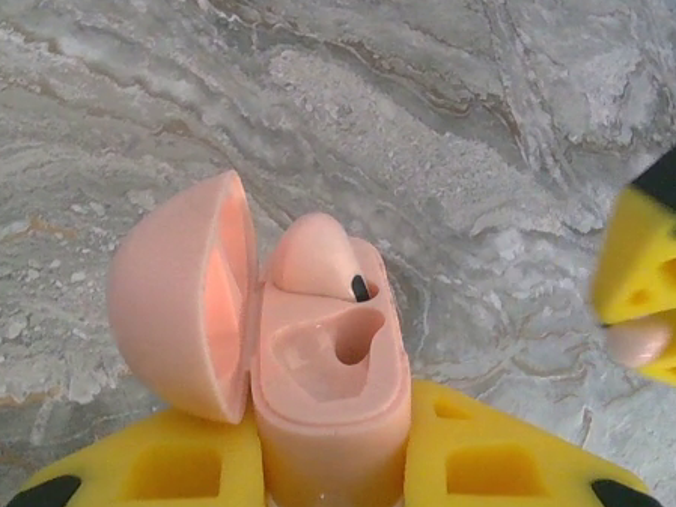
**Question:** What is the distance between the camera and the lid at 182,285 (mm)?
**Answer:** 68 millimeters

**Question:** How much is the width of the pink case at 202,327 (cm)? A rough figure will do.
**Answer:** 4 centimeters

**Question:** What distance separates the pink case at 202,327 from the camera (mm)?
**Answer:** 64 millimeters

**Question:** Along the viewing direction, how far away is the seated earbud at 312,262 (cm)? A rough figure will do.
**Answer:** 9 centimeters

